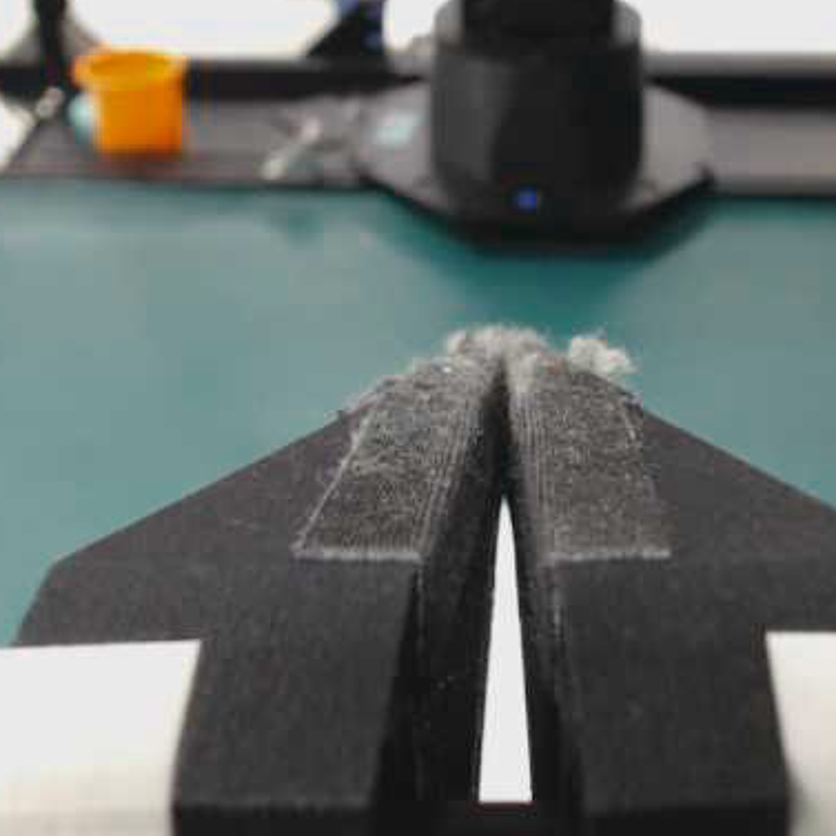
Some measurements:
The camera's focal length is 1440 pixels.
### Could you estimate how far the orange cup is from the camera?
84.1 centimeters

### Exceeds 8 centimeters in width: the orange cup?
nope

